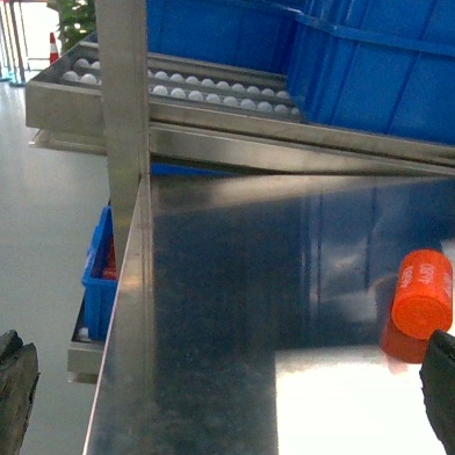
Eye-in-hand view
Prompt: Left/right offset of the orange glossy cylindrical capacitor seen at (423, 301) with respect to the end effector, in cm? Leave out the unit. Use signs: + is right.
Response: 19.6

Prompt: How far forward, along the gripper's axis, is the orange glossy cylindrical capacitor seen at (423, 301) from the tips of the jaws, in cm? Leave out the unit.
Response: 23.9

